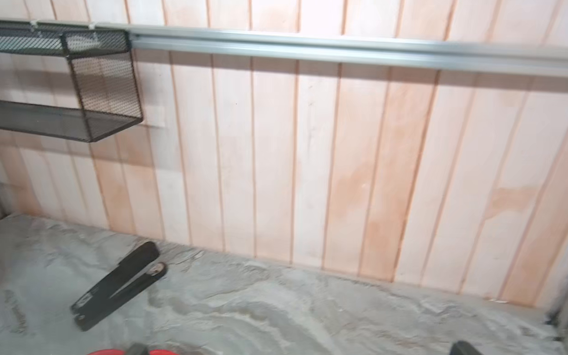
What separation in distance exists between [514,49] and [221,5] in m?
0.401

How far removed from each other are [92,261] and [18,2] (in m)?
0.446

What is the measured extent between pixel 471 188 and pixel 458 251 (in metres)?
0.114

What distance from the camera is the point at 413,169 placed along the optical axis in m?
0.491

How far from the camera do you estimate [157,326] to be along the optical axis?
47.9 centimetres

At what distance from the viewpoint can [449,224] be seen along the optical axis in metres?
0.507

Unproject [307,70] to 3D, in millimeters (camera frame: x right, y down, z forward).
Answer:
(37, -154, 476)

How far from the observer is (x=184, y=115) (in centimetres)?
56.0

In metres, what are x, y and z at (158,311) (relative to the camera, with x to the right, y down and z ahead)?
(-0.202, 0.204, 0.503)

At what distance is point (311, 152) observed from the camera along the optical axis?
52.5 cm

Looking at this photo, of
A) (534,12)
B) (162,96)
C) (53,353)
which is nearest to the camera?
(534,12)

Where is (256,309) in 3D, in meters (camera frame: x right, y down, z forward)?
(-0.044, 0.204, 0.502)

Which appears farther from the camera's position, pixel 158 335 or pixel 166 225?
pixel 166 225

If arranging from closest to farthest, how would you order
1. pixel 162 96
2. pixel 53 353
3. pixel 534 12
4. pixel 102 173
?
pixel 534 12
pixel 53 353
pixel 162 96
pixel 102 173

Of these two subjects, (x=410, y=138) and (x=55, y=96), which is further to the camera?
(x=55, y=96)

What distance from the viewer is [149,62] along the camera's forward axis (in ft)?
1.763

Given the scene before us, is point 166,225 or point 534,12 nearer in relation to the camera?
point 534,12

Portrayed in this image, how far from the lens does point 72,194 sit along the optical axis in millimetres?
705

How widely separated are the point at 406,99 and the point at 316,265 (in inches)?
13.23

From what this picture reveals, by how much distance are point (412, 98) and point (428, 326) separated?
33.4 centimetres

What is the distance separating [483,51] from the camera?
0.375 m

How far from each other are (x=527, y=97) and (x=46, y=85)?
0.812 m

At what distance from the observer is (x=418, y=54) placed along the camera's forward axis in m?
0.399
